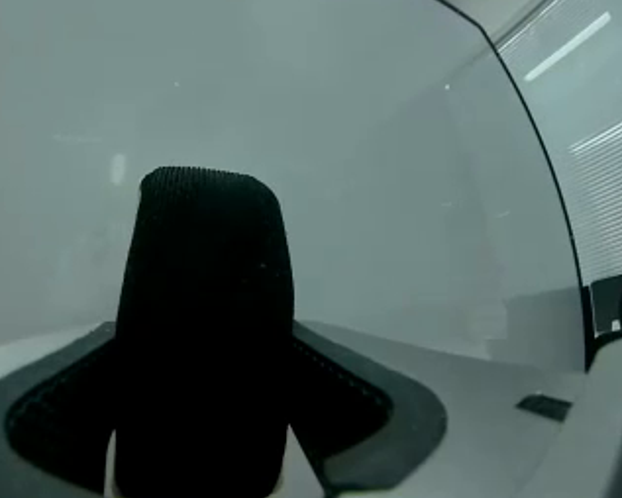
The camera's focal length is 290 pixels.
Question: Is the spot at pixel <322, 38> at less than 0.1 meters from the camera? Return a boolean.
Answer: False

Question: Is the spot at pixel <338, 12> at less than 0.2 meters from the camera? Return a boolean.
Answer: False

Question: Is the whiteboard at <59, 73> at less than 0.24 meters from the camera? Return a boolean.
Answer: True

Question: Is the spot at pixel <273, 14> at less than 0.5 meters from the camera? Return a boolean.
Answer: True

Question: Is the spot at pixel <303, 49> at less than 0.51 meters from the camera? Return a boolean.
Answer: True

